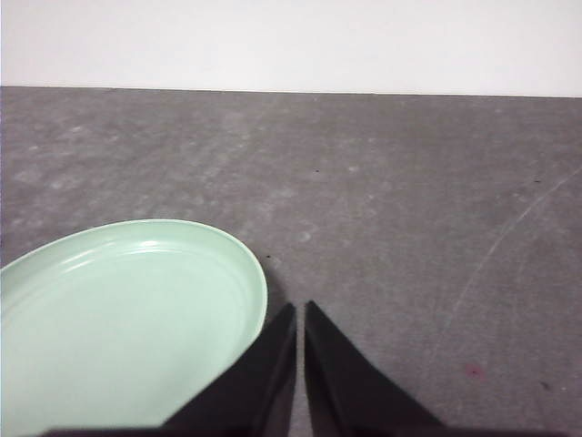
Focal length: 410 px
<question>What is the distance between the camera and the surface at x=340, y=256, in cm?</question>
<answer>around 33.7 cm</answer>
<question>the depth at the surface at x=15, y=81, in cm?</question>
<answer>around 80.2 cm</answer>
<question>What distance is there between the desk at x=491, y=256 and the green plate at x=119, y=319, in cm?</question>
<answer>around 28.4 cm</answer>
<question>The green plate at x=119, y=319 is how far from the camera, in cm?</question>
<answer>around 28.4 cm</answer>
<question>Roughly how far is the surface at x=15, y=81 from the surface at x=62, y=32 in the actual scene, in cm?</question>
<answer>around 17.1 cm</answer>
